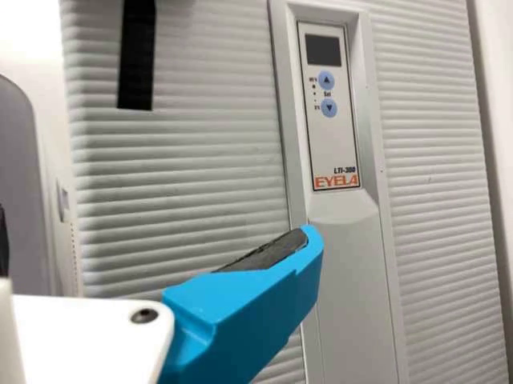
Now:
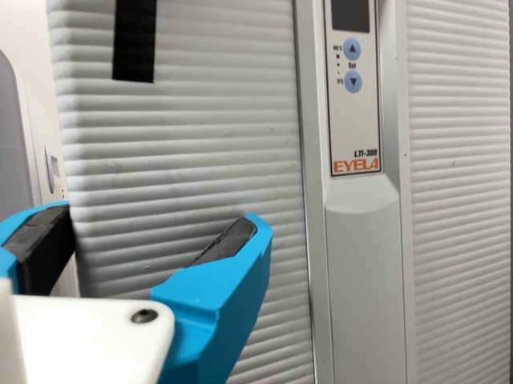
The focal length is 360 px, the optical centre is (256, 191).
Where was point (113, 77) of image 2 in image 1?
[118, 106]
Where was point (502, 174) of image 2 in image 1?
[480, 190]
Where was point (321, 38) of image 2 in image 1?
[297, 71]
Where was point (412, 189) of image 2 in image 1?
[390, 202]
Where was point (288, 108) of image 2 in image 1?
[271, 131]
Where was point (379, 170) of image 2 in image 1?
[358, 185]
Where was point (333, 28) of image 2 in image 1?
[309, 63]
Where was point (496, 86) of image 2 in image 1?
[465, 110]
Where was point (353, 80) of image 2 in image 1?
[329, 106]
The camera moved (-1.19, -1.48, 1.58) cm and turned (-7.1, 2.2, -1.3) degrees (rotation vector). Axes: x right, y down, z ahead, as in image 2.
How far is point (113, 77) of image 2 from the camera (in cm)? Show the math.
In image 1: (118, 106)
Lens distortion: small
Without the rotation = (118, 106) rotated by (7.1, -2.2, 1.3) degrees = (99, 52)
Parallax in y = 52 - 77 = -25 px
Pixels from centre = 52 - 191 = -139 px
Depth = (focal length * move down - pixels from centre * move ahead) / parallax = (360 * (-1.48) - (-139) * 1.58) / (-25) = (-532.8 - (-219.62)) / (-25) = -313.18 / (-25) = 12.5 cm
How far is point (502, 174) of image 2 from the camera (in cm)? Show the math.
In image 1: (480, 190)
Lens distortion: small
Without the rotation = (480, 190) rotated by (7.1, -2.2, 1.3) degrees = (463, 151)
Parallax in x = 463 - 502 = -39 px
Pixels from centre = 463 - 256 = 207 px
Depth = (focal length * move right - pixels from centre * move ahead) / parallax = (360 * (-1.19) - 207 * 1.58) / (-39) = (-428.4 - 327.06) / (-39) = -755.46 / (-39) = 19.4 cm
